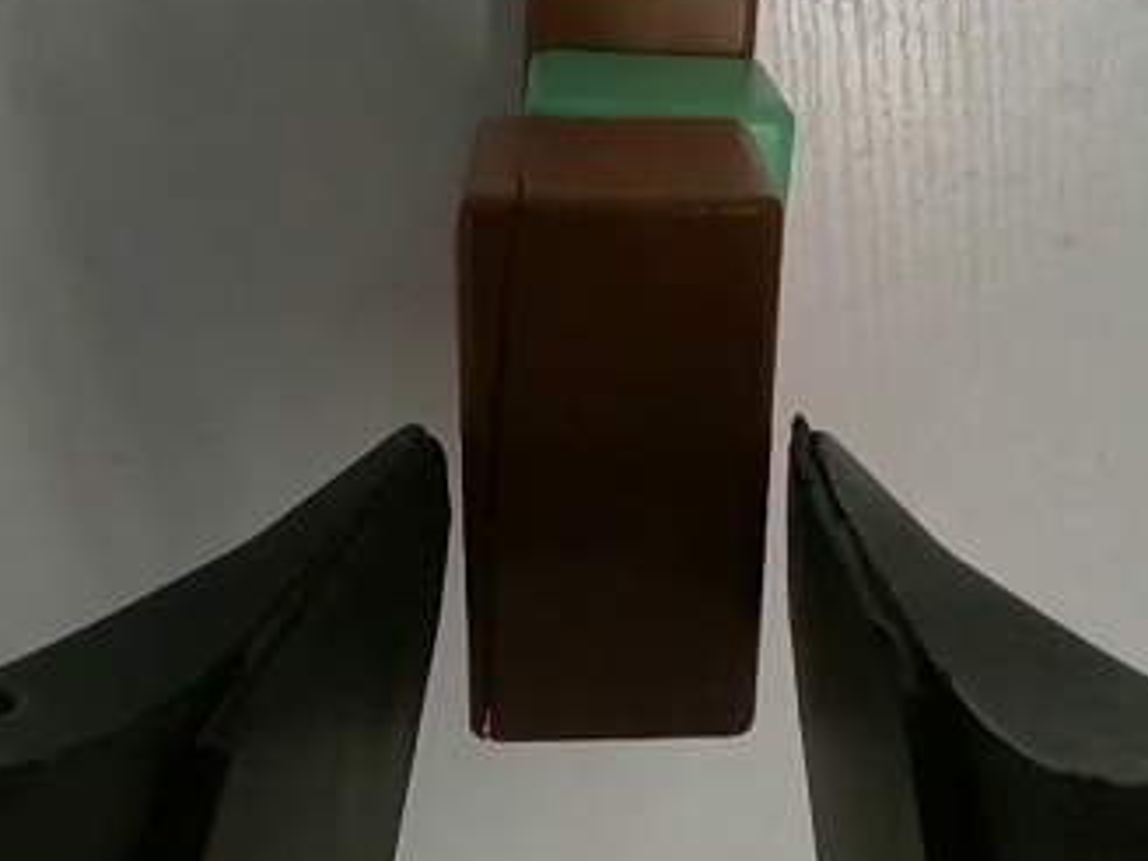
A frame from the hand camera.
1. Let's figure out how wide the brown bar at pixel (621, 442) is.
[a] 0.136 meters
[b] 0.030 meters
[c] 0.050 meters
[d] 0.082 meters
b
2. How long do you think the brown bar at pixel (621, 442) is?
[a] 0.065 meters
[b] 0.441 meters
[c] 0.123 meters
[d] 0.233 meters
a
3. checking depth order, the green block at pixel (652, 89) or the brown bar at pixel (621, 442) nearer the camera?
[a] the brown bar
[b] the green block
a
